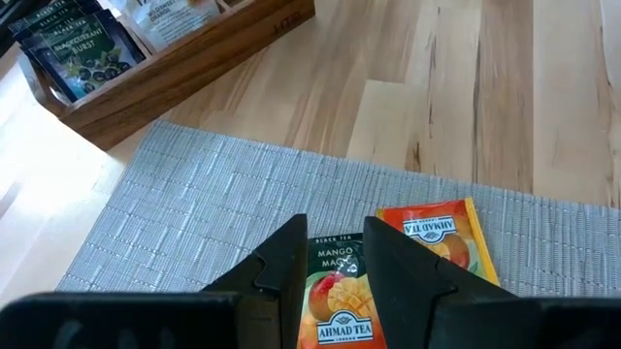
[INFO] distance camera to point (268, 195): 0.240 meters
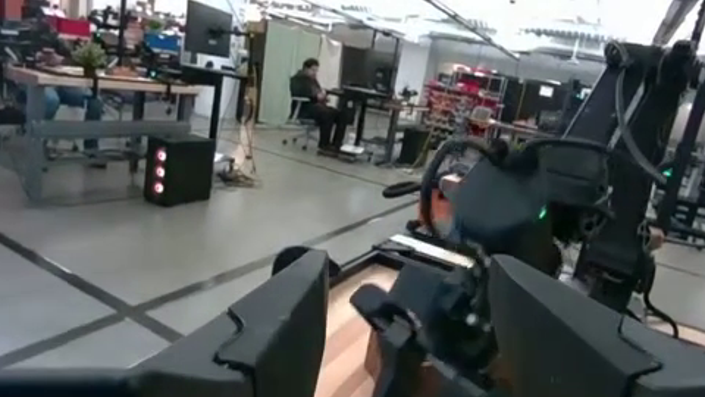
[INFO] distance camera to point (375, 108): 5.639 meters
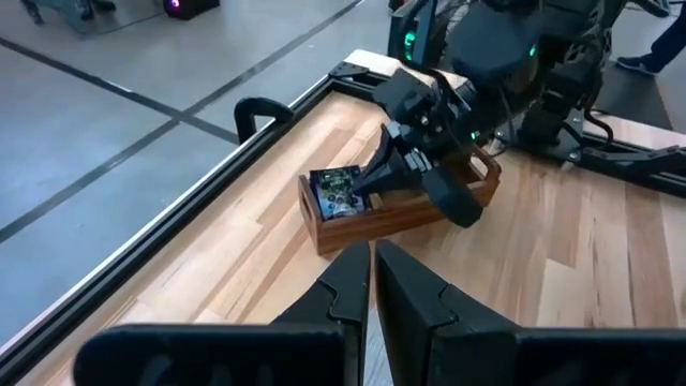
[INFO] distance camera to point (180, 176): 1.783 meters
